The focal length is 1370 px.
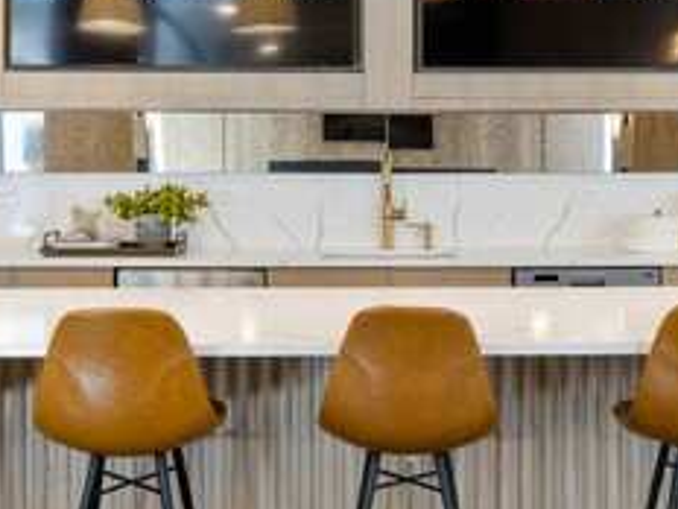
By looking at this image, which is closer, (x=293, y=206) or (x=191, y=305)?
(x=191, y=305)

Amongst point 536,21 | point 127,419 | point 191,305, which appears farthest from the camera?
point 536,21

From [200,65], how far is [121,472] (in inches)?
87.5

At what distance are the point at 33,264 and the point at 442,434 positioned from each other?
8.37 feet

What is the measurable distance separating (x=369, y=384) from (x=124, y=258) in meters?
2.39

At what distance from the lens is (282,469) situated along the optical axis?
3.76 m

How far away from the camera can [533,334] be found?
10.6ft

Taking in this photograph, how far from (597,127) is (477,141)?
0.51 m

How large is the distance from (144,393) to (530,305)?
3.74ft

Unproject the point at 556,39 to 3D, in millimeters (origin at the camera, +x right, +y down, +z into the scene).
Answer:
(895, -882, 5528)

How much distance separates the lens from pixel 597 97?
5.54m

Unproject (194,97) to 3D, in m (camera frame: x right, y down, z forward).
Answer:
(-0.59, -0.64, 5.58)

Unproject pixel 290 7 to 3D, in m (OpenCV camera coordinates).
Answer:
(-0.20, -1.01, 5.54)

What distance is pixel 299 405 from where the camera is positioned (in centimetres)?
373

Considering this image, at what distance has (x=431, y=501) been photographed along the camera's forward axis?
3752mm

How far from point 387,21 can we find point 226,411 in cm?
249

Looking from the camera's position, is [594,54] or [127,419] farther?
[594,54]

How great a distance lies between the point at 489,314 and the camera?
355 centimetres

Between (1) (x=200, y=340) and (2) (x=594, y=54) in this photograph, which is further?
(2) (x=594, y=54)

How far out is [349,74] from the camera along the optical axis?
555 cm

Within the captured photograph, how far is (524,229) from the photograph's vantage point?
19.0 feet

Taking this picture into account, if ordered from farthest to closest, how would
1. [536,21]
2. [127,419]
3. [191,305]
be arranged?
[536,21] > [191,305] > [127,419]

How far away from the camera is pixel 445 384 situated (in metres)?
3.09
